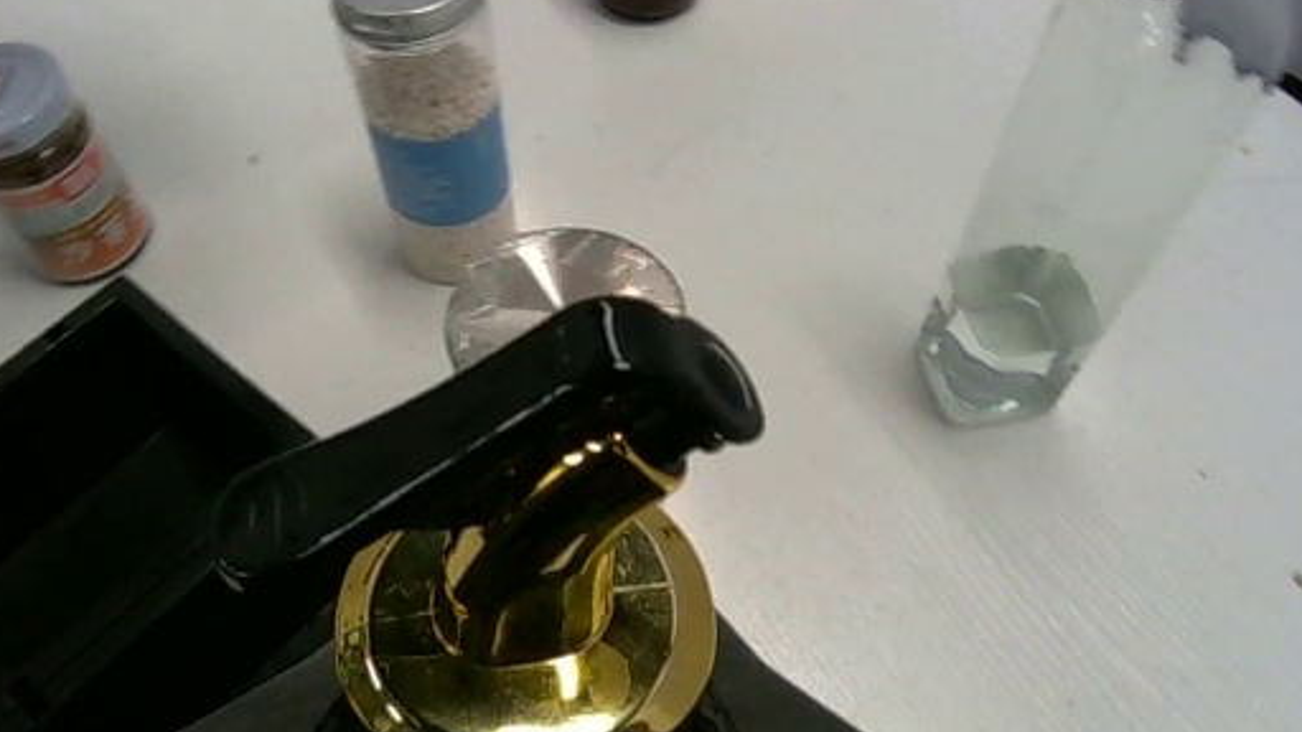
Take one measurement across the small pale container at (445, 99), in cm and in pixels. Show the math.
Physical size ≈ 5.4 cm
Edge pixels: (365, 111), (498, 92)
Size in the image = √((498 − 365)² + (111 − 92)²) = 134 px
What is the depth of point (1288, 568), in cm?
40.0
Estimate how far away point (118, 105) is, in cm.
55.5
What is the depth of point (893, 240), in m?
0.49
